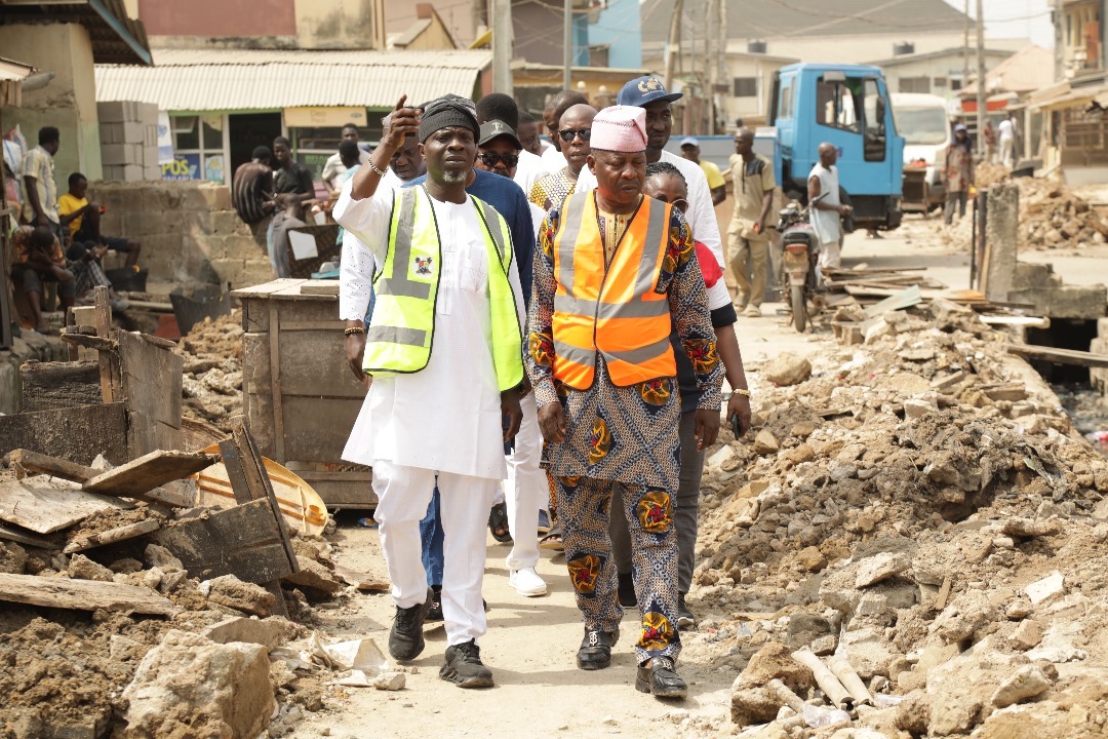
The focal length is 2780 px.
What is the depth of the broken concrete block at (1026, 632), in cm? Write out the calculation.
Edge pixels: (1009, 636), (1042, 636)
Actual size ≈ 10.4 cm
Size in the image = 1042 − 1009 = 33 px
Depth = focal length × actual size ÷ size in the image = 2780 × 10.4 ÷ 33 = 876.1 cm
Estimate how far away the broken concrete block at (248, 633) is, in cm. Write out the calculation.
Edge pixels: (200, 633), (295, 630)
Actual size ≈ 31.9 cm
Size in the image = √((295 − 200)² + (633 − 630)²) = 95 px
Depth = focal length × actual size ÷ size in the image = 2780 × 31.9 ÷ 95 = 933.5 cm
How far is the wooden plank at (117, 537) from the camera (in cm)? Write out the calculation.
Edge pixels: (63, 548), (160, 523)
Actual size ≈ 36.1 cm
Size in the image = √((160 − 63)² + (548 − 523)²) = 100 px
Depth = focal length × actual size ÷ size in the image = 2780 × 36.1 ÷ 100 = 1003.6 cm
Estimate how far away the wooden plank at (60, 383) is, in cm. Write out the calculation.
Edge pixels: (21, 387), (100, 384)
Actual size ≈ 38.7 cm
Size in the image = √((100 − 21)² + (387 − 384)²) = 79 px
Depth = focal length × actual size ÷ size in the image = 2780 × 38.7 ÷ 79 = 1361.8 cm
